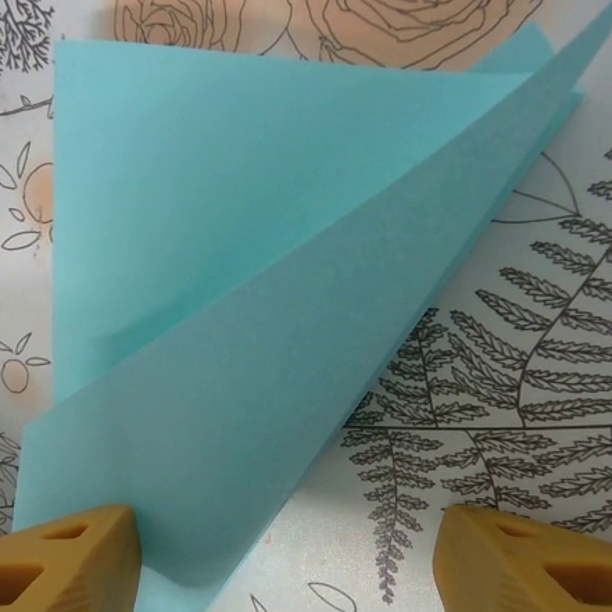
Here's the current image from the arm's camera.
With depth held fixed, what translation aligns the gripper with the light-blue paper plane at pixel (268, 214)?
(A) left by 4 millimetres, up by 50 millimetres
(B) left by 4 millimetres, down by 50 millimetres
A
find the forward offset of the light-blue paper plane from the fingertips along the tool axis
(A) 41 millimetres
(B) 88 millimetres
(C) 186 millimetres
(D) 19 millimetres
D
